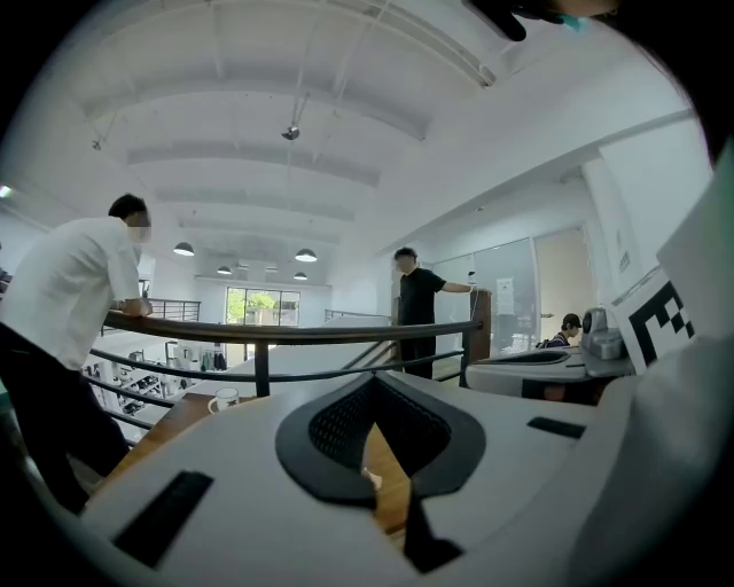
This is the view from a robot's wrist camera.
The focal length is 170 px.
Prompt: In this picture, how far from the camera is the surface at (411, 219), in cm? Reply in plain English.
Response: The range from the camera to the surface at (411, 219) is 237.0 cm.

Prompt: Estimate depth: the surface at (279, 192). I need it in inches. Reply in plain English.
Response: Seen from the camera, the surface at (279, 192) lies at a depth of 127.7 in.

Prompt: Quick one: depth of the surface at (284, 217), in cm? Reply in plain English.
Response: The distance between the lens and the surface at (284, 217) is 393.9 cm.

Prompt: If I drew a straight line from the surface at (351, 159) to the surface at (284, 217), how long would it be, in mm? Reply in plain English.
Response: Taking depth into account, the surface at (351, 159) and the surface at (284, 217) are 2236 mm apart.

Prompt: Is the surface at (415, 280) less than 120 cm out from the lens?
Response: nope

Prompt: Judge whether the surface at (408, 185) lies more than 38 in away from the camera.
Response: yep

